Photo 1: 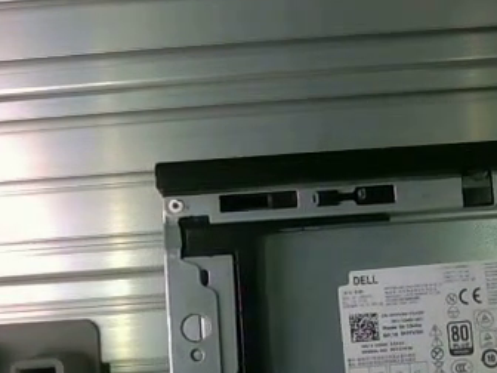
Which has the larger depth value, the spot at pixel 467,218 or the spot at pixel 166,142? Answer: the spot at pixel 166,142
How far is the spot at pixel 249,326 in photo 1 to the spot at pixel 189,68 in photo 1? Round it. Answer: 23 cm
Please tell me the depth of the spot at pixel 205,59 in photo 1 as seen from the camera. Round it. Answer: 39 cm
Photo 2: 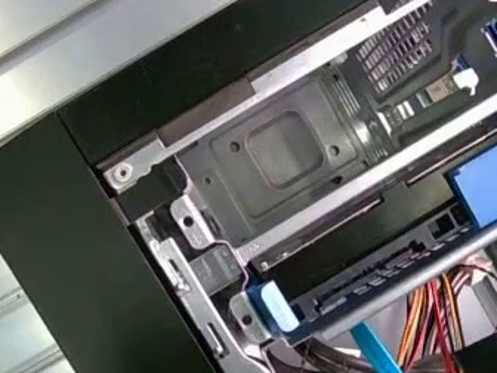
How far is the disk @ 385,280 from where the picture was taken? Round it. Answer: 20 cm
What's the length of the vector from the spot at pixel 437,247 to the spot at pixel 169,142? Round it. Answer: 10 cm
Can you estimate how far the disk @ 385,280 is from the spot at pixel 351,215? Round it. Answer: 3 cm
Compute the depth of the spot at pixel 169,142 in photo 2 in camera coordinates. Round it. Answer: 18 cm
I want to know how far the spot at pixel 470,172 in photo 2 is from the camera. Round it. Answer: 19 cm
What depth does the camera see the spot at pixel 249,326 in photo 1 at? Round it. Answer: 20 cm
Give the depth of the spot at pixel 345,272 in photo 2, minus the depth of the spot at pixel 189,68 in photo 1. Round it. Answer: -20 cm
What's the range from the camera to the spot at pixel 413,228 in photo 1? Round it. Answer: 21 cm
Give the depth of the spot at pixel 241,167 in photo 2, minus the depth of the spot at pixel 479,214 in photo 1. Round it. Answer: 13 cm
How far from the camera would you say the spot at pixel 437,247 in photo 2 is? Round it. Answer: 21 cm
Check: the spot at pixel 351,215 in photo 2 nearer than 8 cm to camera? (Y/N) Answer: N
